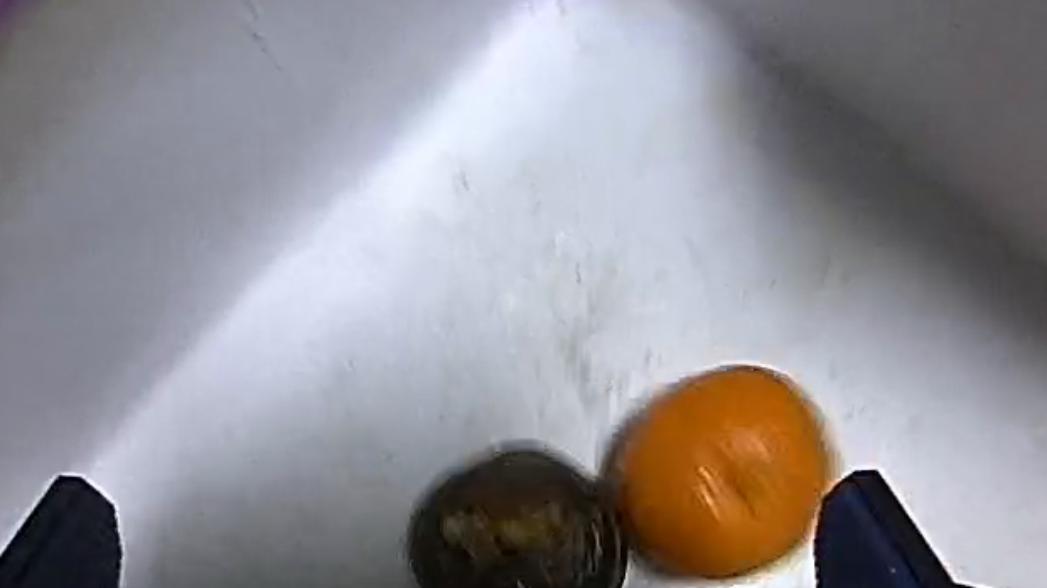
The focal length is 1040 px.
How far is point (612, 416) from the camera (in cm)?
21.6
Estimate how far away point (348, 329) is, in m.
0.23
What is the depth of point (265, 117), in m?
0.20
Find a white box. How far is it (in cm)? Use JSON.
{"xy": [803, 184], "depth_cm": 23.0}
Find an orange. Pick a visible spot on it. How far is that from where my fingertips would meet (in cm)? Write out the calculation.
Where the fingertips would meet: at (467, 493), depth ≈ 13.1 cm
Orange: at (722, 470), depth ≈ 18.4 cm
Forward = object depth − fingertip depth = 18.4 − 13.1 = 5.3 cm
Right of the fingertips ≈ 4.7 cm
Down from the fingertips ≈ 1.1 cm
Straight-line distance = √(forward² + right² + down²) = √(5.3² + 4.7² + 1.1²) = 7.2 cm
